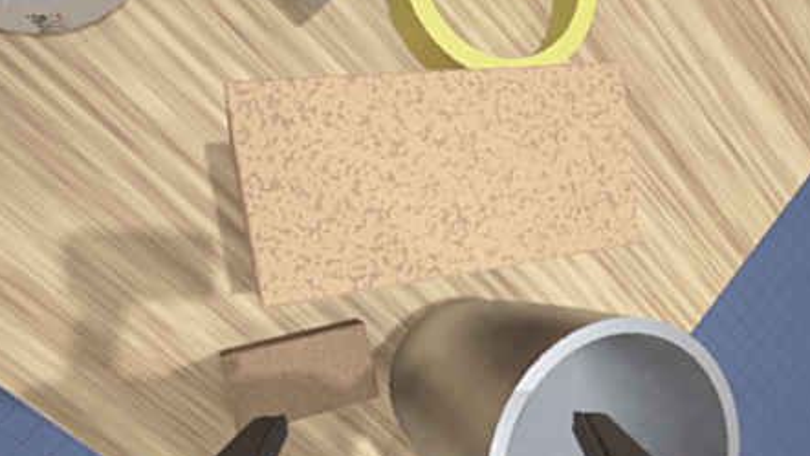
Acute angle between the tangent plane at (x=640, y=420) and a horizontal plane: 89 deg
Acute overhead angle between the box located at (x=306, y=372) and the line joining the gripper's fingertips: 10 deg
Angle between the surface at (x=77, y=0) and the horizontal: 90 deg
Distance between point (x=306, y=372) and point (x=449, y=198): 103 millimetres
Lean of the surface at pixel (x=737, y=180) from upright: 90 deg
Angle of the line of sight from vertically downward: 17 deg
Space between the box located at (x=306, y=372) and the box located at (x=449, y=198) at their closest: 20 millimetres
